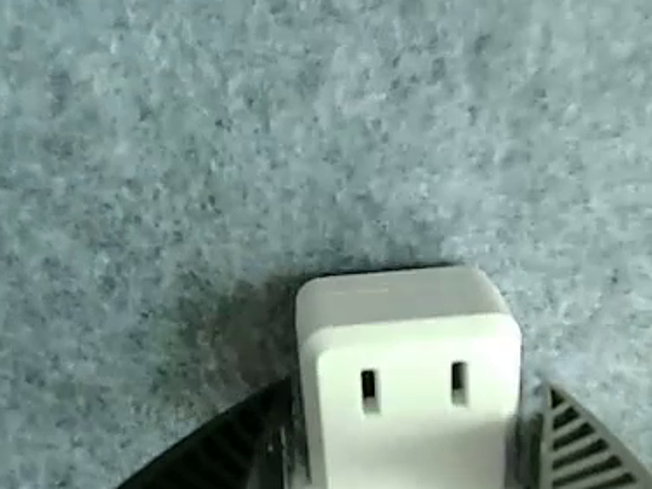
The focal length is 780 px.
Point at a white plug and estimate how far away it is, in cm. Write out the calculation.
Pixel: (408, 352)
Edges: (310, 448), (512, 432)
Size in pixels = √((512 - 310)² + (448 - 432)²) = 203 px
Actual size ≈ 2.8 cm
Depth = focal length · actual size / size in pixels = 780 · 2.8 / 203 = 10.8 cm
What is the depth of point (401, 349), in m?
0.103
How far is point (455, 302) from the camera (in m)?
0.108
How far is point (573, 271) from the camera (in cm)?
12.3
